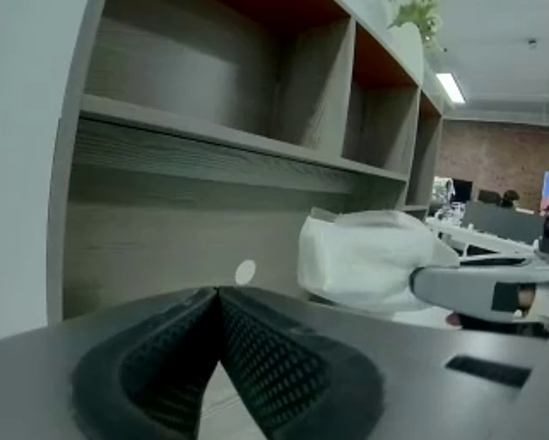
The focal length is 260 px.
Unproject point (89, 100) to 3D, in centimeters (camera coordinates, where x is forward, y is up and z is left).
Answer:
(12.6, 7.5, 11.8)

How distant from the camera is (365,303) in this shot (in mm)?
200

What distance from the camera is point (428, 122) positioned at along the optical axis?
72.0 centimetres

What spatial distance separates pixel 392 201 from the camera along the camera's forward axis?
58.0 cm

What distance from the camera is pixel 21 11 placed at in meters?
0.13

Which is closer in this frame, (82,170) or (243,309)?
(243,309)

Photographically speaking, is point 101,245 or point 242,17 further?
point 242,17

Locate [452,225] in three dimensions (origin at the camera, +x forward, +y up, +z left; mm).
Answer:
(2305, -101, -1654)

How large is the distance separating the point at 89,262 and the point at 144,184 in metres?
0.12

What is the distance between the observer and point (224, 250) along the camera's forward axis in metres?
0.42

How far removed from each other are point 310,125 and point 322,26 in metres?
0.16

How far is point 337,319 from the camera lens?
0.290ft

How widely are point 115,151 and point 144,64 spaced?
0.12m

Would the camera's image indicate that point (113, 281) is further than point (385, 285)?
Yes

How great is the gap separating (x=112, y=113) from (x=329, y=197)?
0.50 metres

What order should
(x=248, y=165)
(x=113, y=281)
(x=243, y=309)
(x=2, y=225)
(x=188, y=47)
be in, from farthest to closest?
1. (x=248, y=165)
2. (x=113, y=281)
3. (x=188, y=47)
4. (x=2, y=225)
5. (x=243, y=309)

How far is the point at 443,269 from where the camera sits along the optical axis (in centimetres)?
18.3

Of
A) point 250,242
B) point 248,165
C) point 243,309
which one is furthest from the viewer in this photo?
point 250,242

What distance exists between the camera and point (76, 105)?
121mm

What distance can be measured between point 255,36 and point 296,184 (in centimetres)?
26.5

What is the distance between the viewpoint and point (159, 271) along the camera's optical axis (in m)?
0.35

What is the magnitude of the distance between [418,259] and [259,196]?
0.28 metres

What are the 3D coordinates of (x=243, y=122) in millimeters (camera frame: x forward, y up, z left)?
(373, 148, 44)
